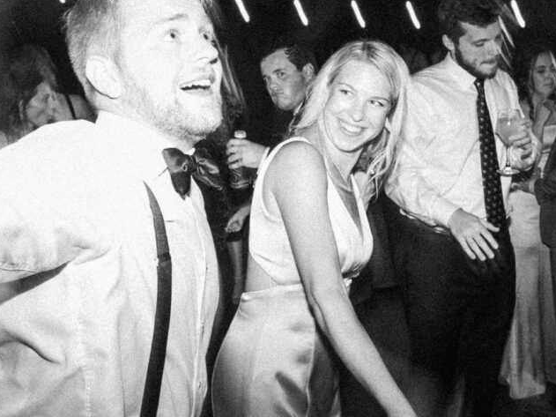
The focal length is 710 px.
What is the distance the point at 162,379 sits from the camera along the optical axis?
123 cm

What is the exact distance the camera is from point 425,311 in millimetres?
3059

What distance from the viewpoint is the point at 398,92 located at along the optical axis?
2239mm

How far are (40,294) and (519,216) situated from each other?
3.20 metres

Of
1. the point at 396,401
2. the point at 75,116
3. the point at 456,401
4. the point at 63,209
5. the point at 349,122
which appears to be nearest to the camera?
the point at 63,209

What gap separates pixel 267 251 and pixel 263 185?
0.58 feet

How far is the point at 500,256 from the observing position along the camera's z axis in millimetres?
3022

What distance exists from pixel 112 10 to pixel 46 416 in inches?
27.5

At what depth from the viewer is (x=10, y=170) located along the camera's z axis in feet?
3.61

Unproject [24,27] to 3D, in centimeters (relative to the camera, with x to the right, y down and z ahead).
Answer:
(-317, -228, 885)

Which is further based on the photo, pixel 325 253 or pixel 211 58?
pixel 325 253

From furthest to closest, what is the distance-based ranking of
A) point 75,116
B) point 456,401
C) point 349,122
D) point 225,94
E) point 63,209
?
point 75,116
point 456,401
point 225,94
point 349,122
point 63,209

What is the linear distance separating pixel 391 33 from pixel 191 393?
30.2ft

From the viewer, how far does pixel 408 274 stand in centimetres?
310

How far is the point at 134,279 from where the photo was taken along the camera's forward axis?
119 centimetres

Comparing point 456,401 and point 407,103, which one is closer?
point 407,103

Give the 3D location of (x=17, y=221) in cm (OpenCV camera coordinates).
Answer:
(-37, 1, 104)

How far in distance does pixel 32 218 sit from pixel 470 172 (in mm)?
2384

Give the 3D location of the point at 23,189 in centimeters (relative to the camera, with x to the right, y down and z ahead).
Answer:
(-38, -3, 108)

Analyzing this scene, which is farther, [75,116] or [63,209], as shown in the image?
[75,116]

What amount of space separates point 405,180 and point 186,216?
1.93 m

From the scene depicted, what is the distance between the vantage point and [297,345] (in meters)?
1.86

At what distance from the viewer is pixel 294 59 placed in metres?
3.84
